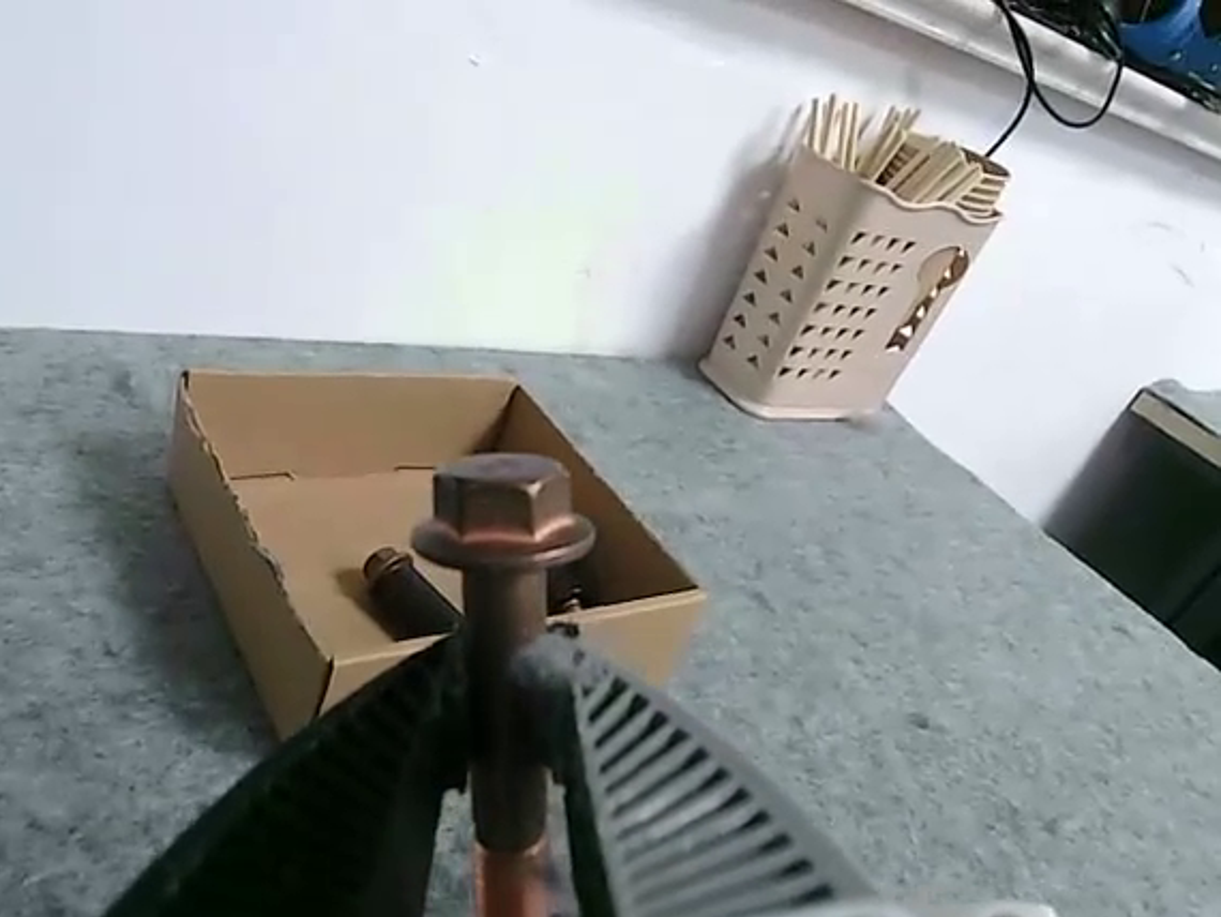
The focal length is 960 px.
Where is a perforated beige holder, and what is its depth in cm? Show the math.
Pixel: (849, 256)
Opposite edges: (793, 417), (892, 196)
Size in pixels = sqrt((892 - 793)^2 + (417 - 196)^2) = 242 px
Physical size ≈ 14.6 cm
Distance = focal length * physical size / size in pixels = 960 * 14.6 / 242 = 57.9 cm
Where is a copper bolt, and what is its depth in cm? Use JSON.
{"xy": [504, 643], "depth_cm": 11.2}
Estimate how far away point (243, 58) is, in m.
0.410
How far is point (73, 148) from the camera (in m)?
0.400
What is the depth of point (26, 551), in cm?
32.7
